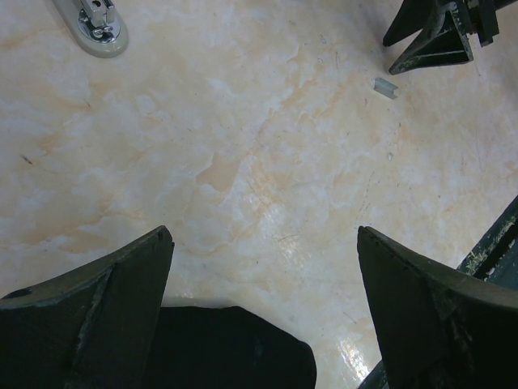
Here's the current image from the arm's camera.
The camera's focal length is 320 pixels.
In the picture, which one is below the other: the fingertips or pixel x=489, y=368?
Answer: Pixel x=489, y=368
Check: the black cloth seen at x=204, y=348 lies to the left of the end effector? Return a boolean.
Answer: True
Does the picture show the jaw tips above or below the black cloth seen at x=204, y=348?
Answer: Above
